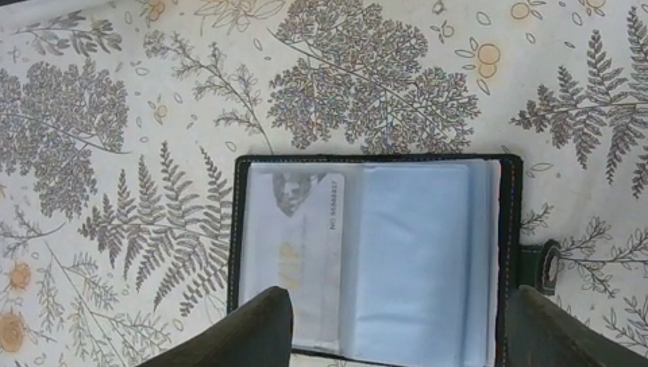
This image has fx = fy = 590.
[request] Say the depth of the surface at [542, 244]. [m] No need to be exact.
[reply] 0.25m
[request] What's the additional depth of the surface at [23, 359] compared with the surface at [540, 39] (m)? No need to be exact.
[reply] 0.15m
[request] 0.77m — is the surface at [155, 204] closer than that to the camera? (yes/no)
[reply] yes
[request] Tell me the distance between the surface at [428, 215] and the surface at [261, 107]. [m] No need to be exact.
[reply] 0.12m
